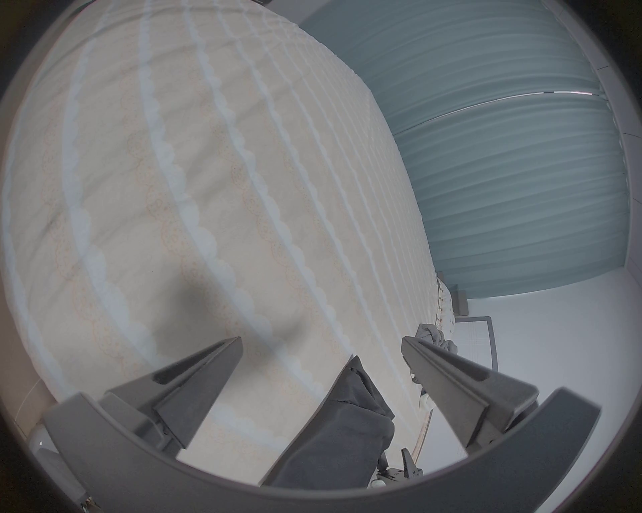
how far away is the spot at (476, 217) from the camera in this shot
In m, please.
Roughly 1.111 meters from the viewpoint.
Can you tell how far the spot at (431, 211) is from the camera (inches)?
It's roughly 51.7 inches from the lens.
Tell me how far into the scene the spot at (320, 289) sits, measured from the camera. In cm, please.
Estimated at 20.9 centimeters.
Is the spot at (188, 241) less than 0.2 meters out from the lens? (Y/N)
Y
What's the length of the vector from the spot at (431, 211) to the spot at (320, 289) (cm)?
152.4 centimeters or so.
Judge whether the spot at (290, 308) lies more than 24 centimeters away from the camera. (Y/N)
N
